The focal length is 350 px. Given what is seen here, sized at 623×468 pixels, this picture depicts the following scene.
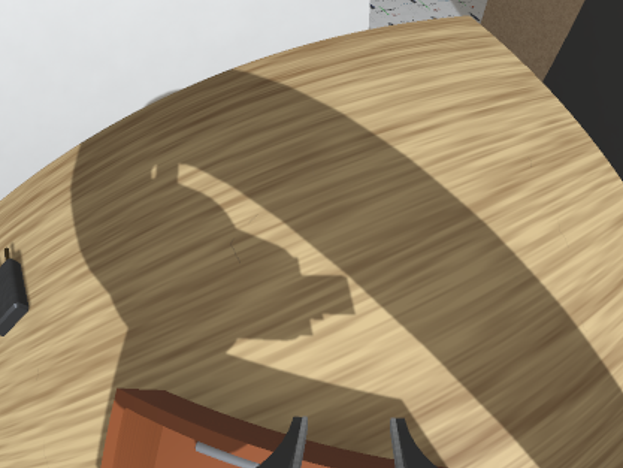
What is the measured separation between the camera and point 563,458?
0.116 m

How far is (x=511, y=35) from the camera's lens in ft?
3.461

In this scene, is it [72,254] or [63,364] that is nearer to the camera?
[63,364]

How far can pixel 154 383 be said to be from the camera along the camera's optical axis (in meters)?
0.156

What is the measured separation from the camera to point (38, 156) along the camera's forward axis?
434mm

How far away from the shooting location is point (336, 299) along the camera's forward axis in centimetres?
16.6

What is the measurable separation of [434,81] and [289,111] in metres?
0.107

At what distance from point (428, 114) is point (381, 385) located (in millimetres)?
169

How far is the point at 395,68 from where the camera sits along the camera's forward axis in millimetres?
233

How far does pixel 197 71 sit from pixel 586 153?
49.3 cm

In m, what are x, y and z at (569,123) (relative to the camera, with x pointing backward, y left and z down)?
(-0.203, -0.193, -0.090)

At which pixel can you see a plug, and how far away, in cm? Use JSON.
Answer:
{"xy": [6, 296], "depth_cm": 17.0}

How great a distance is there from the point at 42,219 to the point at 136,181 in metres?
0.091

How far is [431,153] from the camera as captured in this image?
7.76 inches

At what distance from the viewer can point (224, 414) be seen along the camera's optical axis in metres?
0.145

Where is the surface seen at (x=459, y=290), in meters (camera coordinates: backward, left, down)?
(-0.161, -0.074, 0.028)
